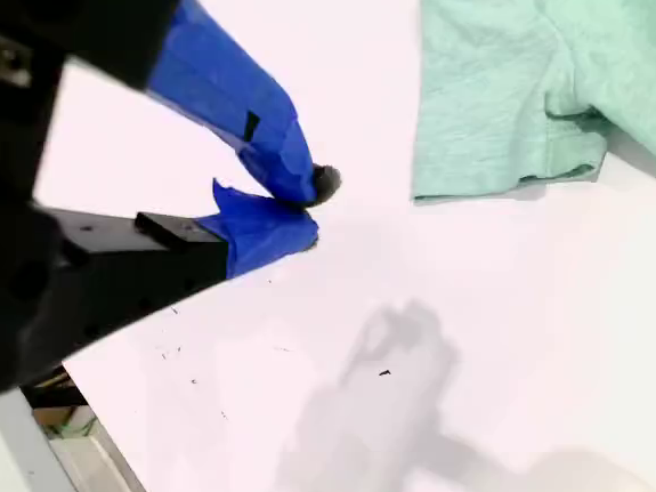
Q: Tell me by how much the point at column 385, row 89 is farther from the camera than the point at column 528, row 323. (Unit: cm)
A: approx. 6.3cm
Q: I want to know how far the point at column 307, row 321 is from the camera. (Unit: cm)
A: approx. 22.5cm
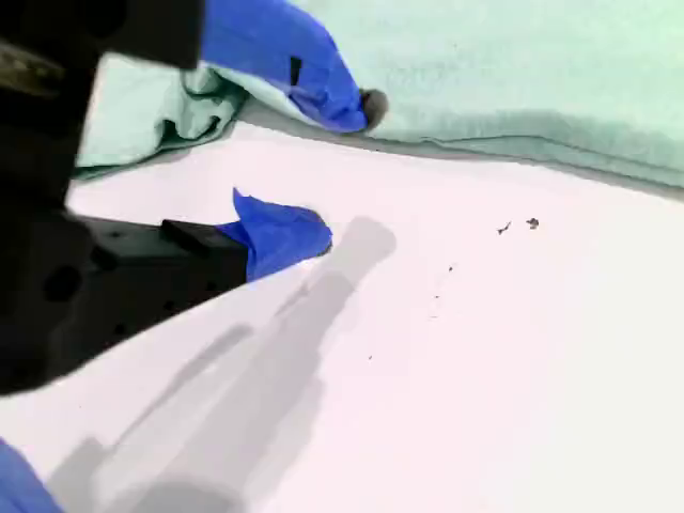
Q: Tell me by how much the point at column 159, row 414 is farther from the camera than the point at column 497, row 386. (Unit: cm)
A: approx. 2.1cm
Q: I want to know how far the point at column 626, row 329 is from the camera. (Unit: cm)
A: approx. 11.5cm
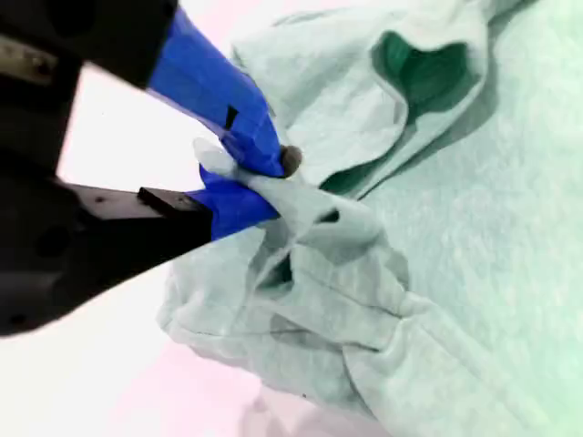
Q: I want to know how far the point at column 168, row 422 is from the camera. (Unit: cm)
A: approx. 18.1cm
